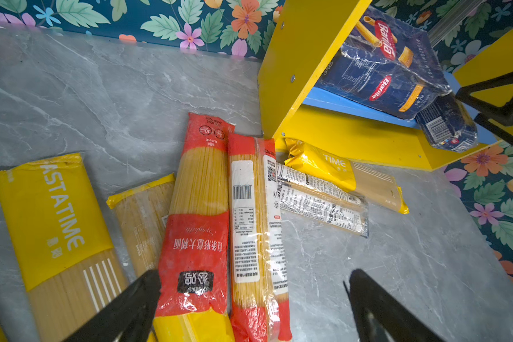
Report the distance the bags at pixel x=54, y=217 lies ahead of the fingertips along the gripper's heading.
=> 121 millimetres
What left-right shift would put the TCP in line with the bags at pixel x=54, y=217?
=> left: 232 millimetres
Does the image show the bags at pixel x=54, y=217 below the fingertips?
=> no
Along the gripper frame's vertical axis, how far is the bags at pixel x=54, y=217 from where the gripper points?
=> down: 59 millimetres
